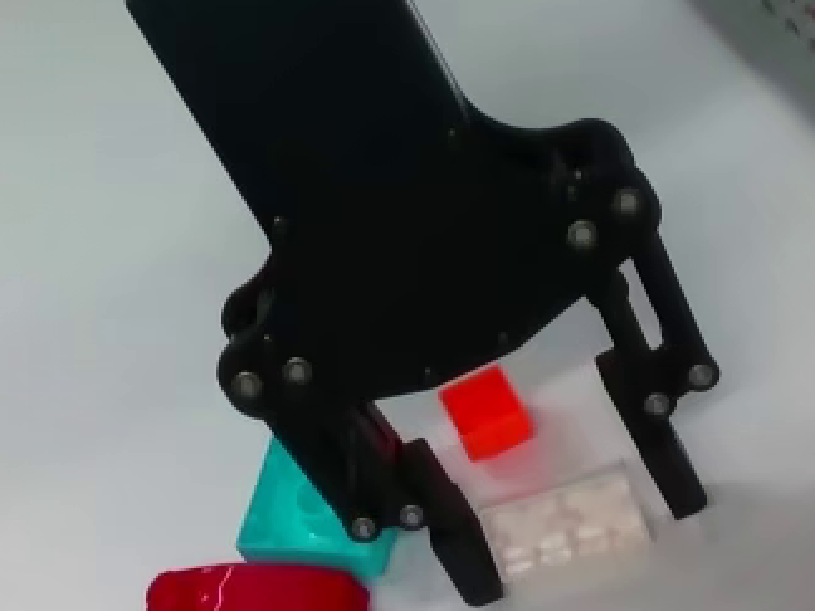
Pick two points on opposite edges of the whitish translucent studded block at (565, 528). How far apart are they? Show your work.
Actual size ≈ 2.0 cm
Opposite edges: (553, 489), (581, 575)
Size in pixels = √((581 − 553)² + (575 − 489)²) = 90 px
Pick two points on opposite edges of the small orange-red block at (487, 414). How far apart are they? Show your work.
Actual size ≈ 1.6 cm
Opposite edges: (455, 431), (520, 398)
Size in pixels = √((520 − 455)² + (431 − 398)²) = 73 px
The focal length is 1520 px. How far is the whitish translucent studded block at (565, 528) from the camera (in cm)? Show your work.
Depth = focal length × actual size ÷ size in pixels = 1520 × 2.0 ÷ 90 = 33.8 cm
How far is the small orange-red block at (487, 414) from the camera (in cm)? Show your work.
Depth = focal length × actual size ÷ size in pixels = 1520 × 1.6 ÷ 73 = 33.3 cm
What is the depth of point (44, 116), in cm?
49.6
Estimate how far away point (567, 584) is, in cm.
30.9
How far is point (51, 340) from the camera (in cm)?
41.7
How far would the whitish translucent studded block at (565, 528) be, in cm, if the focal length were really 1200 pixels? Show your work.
Depth = focal length × actual size ÷ size in pixels = 1200 × 2.0 ÷ 90 = 26.7 cm
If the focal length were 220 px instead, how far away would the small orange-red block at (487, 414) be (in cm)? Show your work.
Depth = focal length × actual size ÷ size in pixels = 220 × 1.6 ÷ 73 = 4.8 cm
